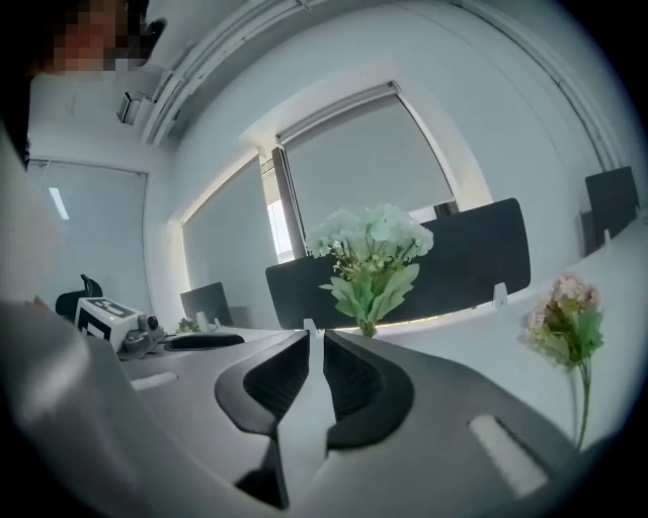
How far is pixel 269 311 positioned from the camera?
0.792 metres

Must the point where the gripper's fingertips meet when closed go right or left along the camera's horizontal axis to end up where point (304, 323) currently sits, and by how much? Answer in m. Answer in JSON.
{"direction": "left", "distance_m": 0.051}

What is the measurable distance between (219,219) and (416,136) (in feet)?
4.098

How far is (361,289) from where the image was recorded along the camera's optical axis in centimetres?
17.2

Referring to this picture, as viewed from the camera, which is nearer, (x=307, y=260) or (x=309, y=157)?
(x=307, y=260)

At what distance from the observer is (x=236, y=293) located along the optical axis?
904 mm

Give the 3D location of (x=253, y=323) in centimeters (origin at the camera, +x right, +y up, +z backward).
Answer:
(-42.2, -41.5, -85.5)

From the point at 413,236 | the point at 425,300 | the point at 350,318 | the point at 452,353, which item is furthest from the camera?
the point at 350,318

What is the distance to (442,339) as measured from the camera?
0.813ft

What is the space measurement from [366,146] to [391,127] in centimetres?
15.1

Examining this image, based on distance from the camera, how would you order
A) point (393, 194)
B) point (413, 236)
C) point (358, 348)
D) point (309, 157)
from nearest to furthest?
point (358, 348) < point (413, 236) < point (393, 194) < point (309, 157)

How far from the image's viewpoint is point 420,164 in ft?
1.682

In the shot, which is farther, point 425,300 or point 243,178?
point 243,178

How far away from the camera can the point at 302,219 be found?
741 millimetres

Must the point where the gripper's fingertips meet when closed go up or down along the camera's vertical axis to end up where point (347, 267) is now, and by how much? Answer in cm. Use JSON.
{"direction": "up", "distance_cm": 3.9}

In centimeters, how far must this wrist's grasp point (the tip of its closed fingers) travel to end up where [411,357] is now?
6.8

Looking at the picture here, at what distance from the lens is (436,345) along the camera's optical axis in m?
0.240

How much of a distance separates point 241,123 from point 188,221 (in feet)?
3.539

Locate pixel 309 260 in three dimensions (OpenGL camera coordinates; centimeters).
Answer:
(-3.7, -1.3, -44.1)

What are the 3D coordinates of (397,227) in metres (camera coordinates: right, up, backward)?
(0.077, 0.030, -0.146)

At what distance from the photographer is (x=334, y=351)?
88 mm

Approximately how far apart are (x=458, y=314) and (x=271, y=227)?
2.667ft

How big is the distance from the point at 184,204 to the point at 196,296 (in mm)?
818

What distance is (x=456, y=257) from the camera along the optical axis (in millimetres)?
287

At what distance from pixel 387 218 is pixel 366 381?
0.140 metres

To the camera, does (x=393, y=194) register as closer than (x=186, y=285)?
Yes

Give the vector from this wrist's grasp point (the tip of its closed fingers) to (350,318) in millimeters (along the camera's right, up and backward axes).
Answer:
(87, -120, -299)
